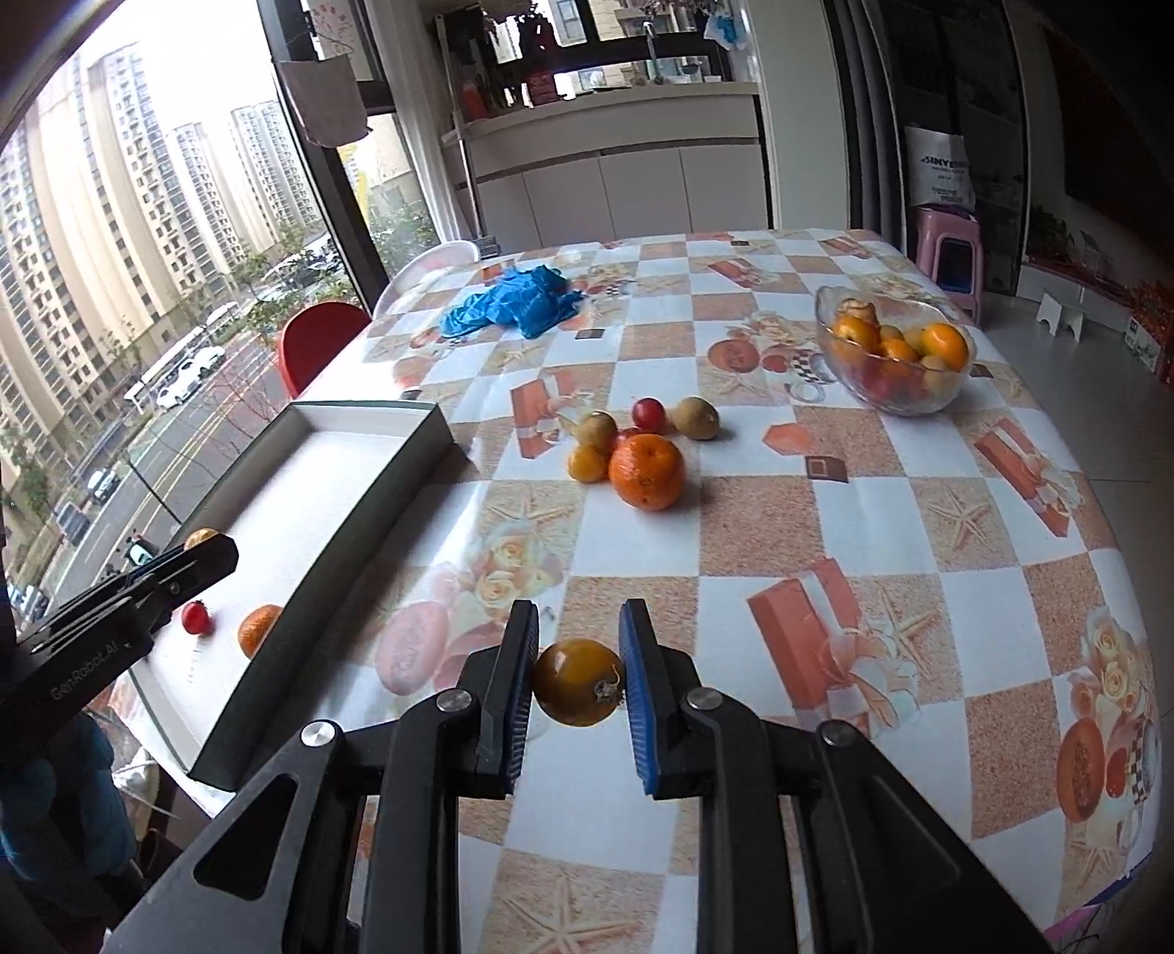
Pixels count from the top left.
**Quick one: is the orange at (646, 468) under 7.5 centimeters wide? Format: JSON**
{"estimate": true}

**Which is farther out, the orange at (646, 468) or the blue cloth at (532, 299)? Format: JSON**
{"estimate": "blue cloth"}

